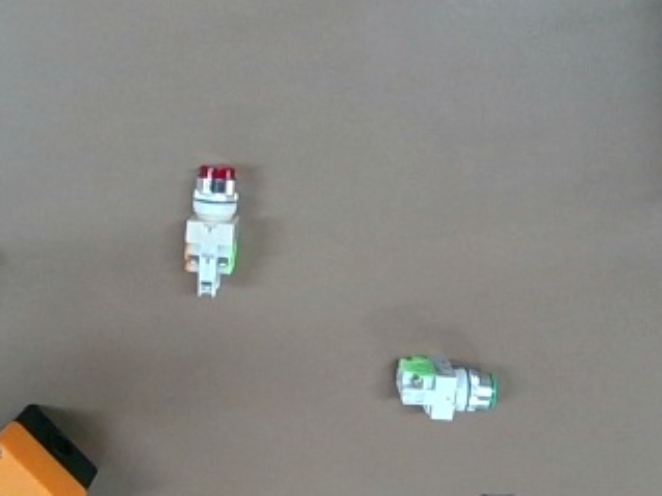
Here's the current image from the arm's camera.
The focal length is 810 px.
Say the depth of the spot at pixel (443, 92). Looks like 0.520 m.
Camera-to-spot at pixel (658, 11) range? It's 0.512 m away.
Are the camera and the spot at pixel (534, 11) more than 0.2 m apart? Yes
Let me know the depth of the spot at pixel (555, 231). I'd say 0.543 m.
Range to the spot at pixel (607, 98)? Somewhere near 0.523 m.
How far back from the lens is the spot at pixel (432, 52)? 0.515 m from the camera.
